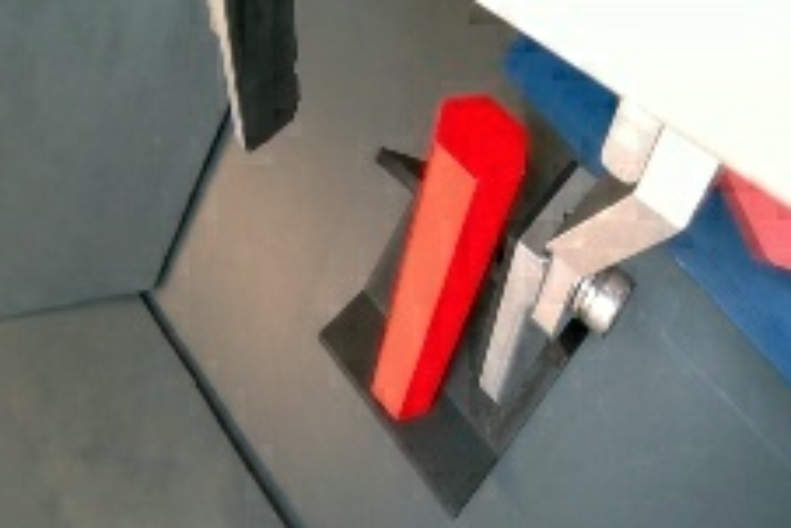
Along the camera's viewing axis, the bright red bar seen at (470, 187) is 20.9 centimeters out.
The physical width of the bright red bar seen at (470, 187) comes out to 3.6 centimeters.
